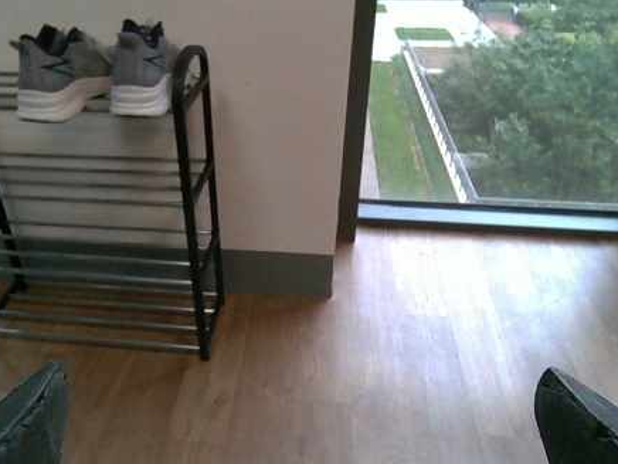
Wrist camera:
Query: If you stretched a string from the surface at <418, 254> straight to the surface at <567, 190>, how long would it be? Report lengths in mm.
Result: 416
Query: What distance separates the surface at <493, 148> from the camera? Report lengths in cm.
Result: 142.7
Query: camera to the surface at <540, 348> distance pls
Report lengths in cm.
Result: 116.0
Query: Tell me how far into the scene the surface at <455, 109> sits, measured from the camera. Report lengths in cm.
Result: 138.2
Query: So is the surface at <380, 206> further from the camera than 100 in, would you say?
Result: nope
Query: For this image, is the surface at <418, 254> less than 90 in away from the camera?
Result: yep
